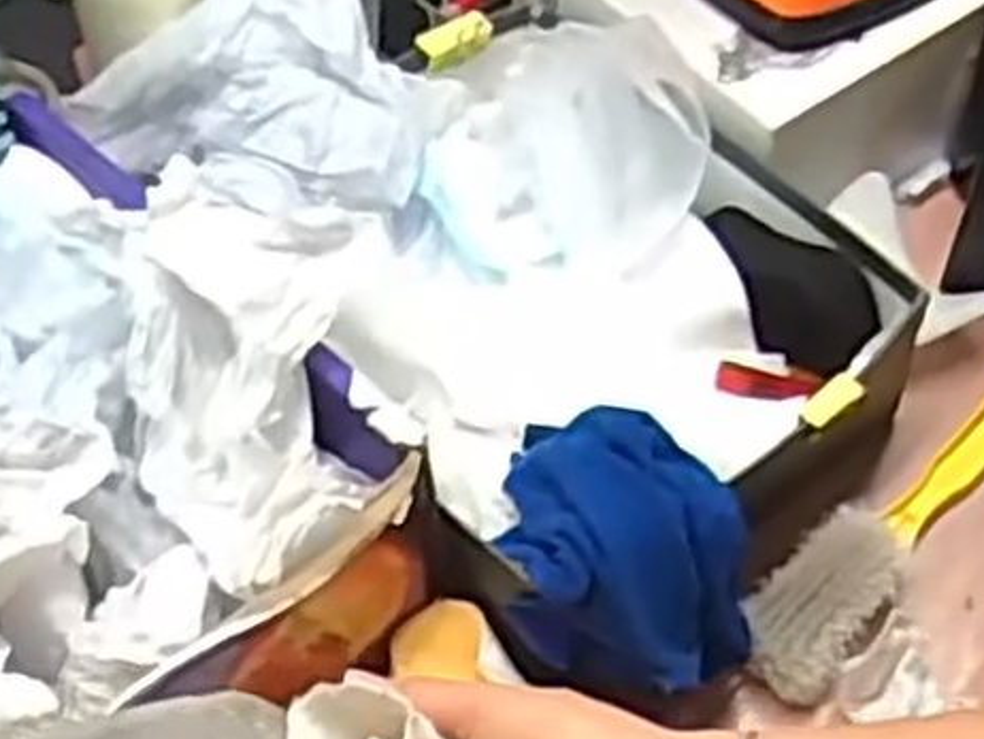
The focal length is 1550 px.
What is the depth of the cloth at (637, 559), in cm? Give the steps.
Opposite edges: (620, 407), (622, 705)
Actual span: about 13.2 cm
Span in the image = sqrt((622 - 620)^2 + (705 - 407)^2) = 298 px
Depth = focal length * actual span / span in the image = 1550 * 13.2 / 298 = 68.7 cm
